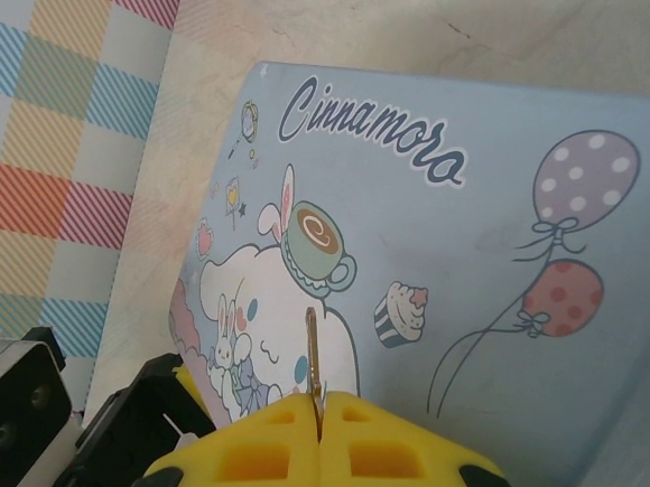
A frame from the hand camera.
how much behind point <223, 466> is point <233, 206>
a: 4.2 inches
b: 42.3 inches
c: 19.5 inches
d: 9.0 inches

a

